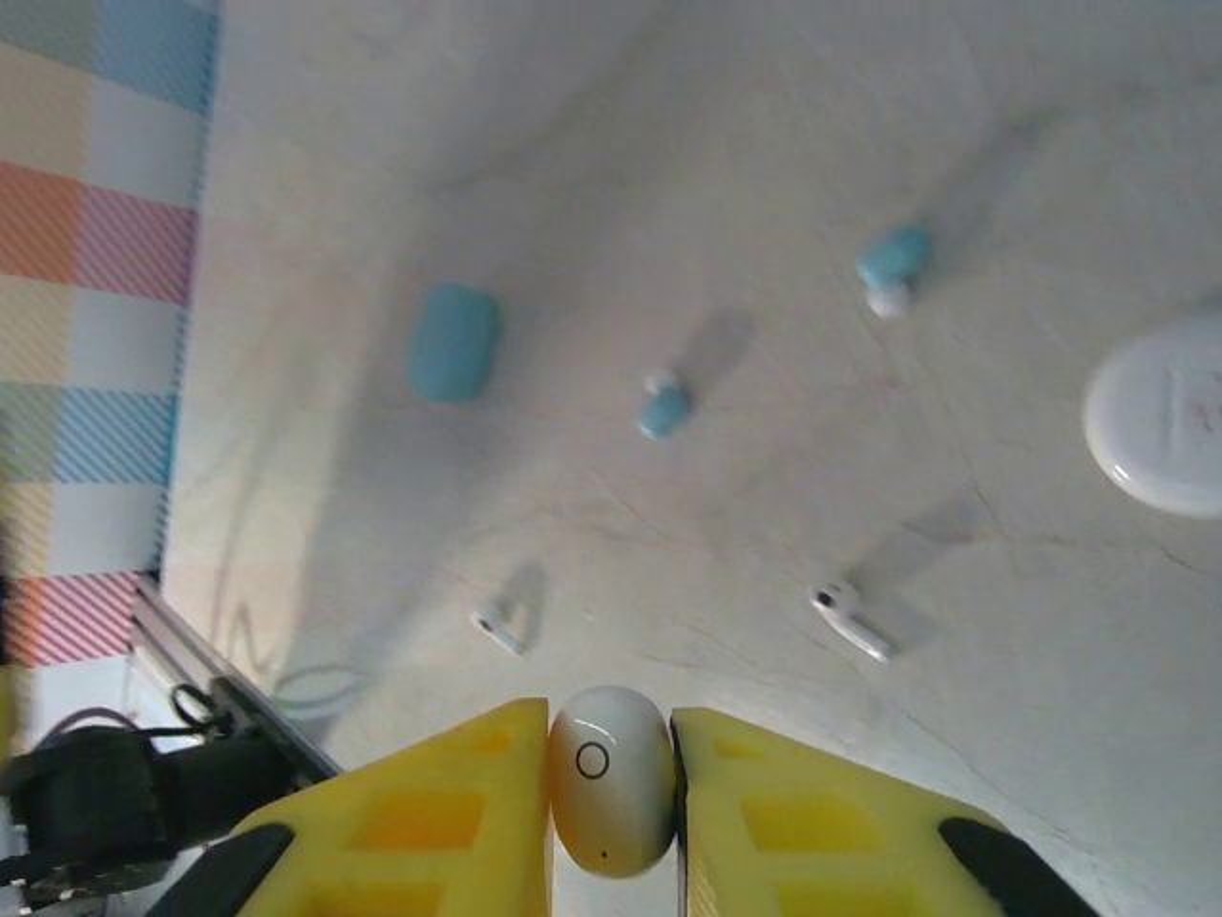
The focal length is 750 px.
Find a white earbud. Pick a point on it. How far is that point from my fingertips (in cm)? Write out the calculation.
Where the fingertips would meet: at (614, 744), depth: about 9.3 cm
White earbud: at (611, 799), depth: about 7.9 cm
Ahead = object depth - fingertip depth = 7.9 - 9.3 = -1.4 cm
Right of the fingertips: about 0.0 cm
Down from the fingertips: about 0.0 cm
Total distance = sqrt(ahead^2 + right^2 + down^2) = sqrt((-1.4)^2 + 0.0^2 + 0.0^2) = 1.4 cm
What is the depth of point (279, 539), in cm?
52.5
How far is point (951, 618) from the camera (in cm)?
22.8
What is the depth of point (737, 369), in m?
0.282
